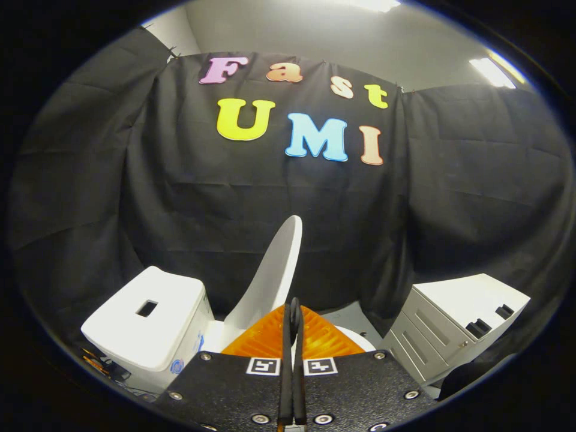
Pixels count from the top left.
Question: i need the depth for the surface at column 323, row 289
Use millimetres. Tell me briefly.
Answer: 1171 millimeters, roughly.

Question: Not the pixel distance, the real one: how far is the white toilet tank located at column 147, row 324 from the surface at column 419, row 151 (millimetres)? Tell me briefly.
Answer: Straight line: 1580 millimeters.

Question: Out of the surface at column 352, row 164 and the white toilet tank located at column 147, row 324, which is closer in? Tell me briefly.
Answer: I'd say the white toilet tank located at column 147, row 324.

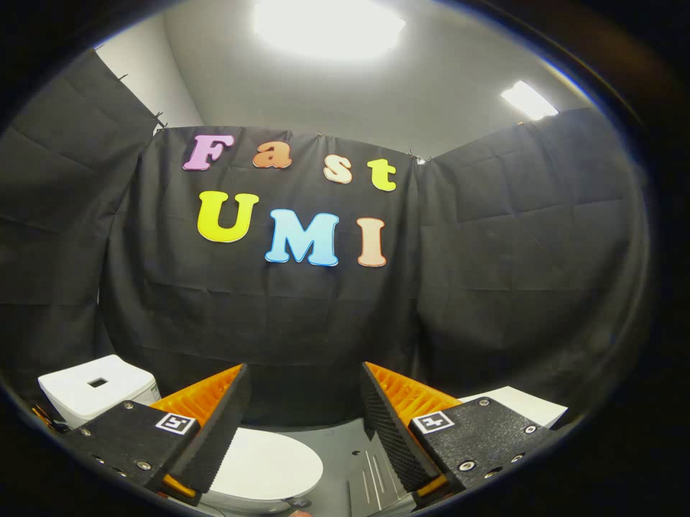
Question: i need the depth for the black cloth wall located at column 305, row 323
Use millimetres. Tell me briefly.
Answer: 1076 millimeters, roughly.

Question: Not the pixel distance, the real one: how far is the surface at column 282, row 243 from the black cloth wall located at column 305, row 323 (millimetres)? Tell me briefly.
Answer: Straight line: 470 millimeters.

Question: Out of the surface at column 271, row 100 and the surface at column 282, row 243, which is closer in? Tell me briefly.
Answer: I'd say the surface at column 282, row 243.

